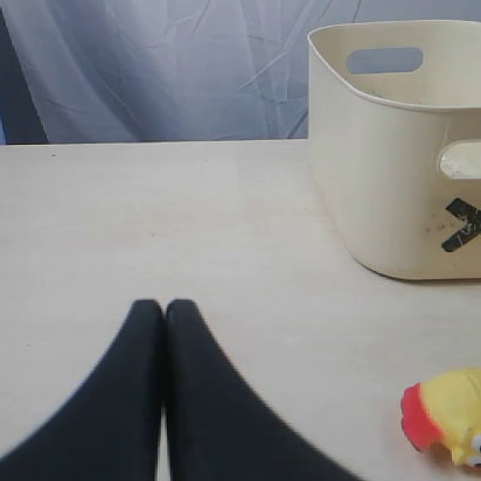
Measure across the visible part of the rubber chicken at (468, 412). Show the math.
Physical size ~ 4.8 cm
Edges: (468, 369), (468, 465)
Size in pixels = 465 - 369 = 96 px
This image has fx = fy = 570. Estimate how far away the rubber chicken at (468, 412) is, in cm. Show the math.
Distance = focal length * physical size / size in pixels = 570 * 4.8 / 96 = 28.5 cm
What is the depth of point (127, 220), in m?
0.54
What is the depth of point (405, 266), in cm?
42.2
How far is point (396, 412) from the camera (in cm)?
33.2
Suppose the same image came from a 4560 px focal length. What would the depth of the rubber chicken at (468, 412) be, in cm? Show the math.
Distance = focal length * physical size / size in pixels = 4560 * 4.8 / 96 = 228.0 cm
